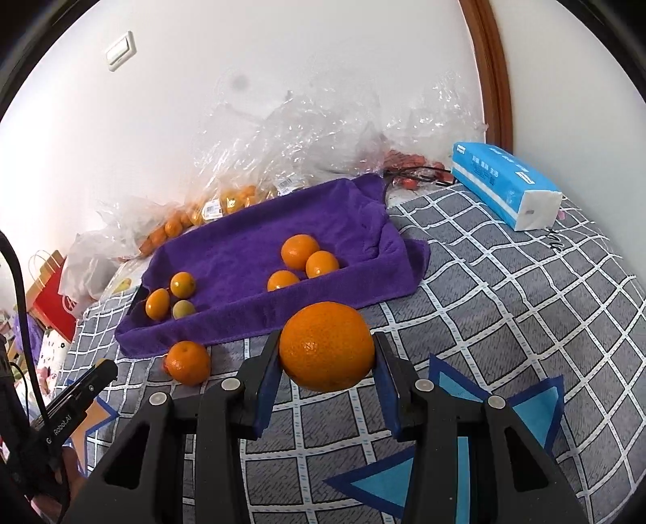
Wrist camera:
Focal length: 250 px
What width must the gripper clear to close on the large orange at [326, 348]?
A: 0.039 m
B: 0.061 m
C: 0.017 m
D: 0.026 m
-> A
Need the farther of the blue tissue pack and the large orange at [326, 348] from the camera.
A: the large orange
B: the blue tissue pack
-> B
